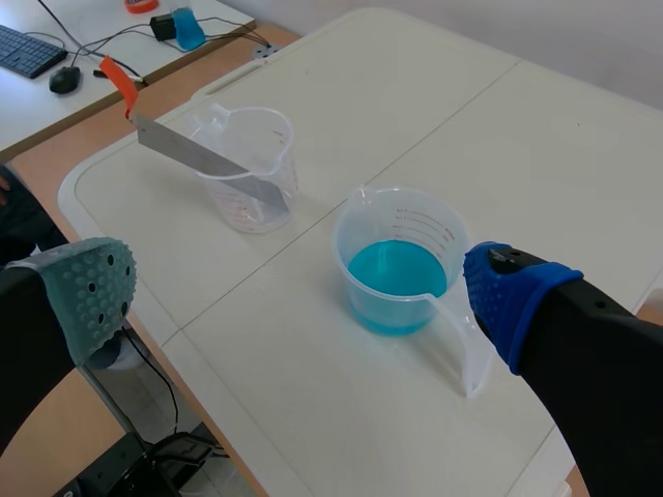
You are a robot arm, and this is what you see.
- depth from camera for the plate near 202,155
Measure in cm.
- The camera is 33.4 cm from the plate near 202,155.
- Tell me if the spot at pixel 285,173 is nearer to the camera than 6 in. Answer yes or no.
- no
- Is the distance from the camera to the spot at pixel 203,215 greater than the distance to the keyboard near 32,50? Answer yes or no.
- no
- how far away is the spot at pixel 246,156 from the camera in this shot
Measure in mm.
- About 398 mm from the camera.
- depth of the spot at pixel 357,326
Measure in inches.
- Roughly 13.3 in from the viewpoint.
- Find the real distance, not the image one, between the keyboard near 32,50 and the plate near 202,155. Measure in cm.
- Estimated: 105.8 cm.
